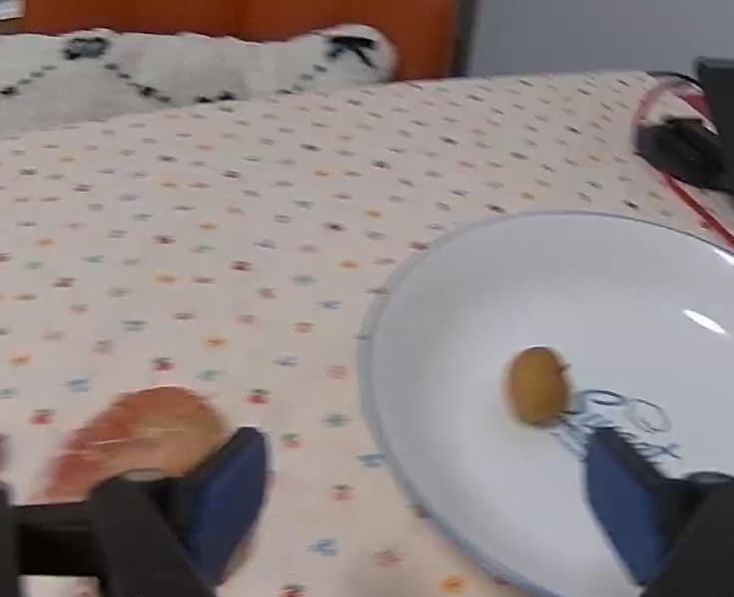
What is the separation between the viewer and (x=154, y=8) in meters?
0.759

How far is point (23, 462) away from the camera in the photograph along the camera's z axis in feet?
0.848

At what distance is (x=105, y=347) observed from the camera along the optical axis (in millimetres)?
309

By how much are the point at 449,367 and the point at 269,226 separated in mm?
142

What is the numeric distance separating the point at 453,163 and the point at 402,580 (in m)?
0.275

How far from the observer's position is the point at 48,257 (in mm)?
355

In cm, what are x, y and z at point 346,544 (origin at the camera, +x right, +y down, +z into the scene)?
(-0.8, 8.4, 24.4)

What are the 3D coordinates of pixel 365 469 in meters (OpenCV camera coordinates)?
(-0.001, 0.063, 0.269)

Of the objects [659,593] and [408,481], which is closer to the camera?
[659,593]

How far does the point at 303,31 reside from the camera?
2.495 feet

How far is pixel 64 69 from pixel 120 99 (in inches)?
2.81

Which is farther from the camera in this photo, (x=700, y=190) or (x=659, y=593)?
(x=700, y=190)

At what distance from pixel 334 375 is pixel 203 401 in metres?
0.058

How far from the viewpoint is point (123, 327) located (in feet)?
1.047

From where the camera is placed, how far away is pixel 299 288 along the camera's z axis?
1.138 ft

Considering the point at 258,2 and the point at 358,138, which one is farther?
the point at 258,2

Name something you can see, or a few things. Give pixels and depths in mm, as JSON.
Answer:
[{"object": "white cushion", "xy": [171, 75], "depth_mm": 693}, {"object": "worktop", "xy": [141, 239], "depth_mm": 370}]

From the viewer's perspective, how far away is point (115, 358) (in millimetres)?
304
